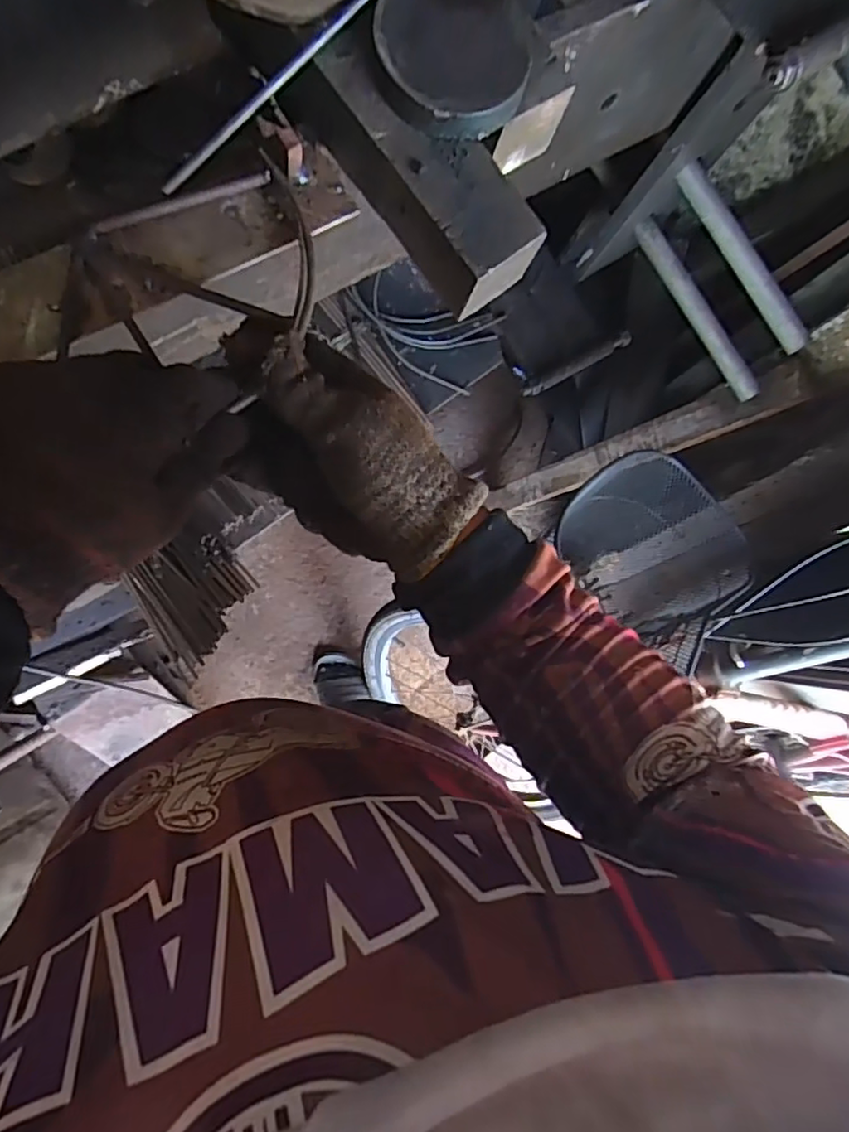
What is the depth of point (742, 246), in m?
0.68
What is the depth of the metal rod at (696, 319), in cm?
78.3
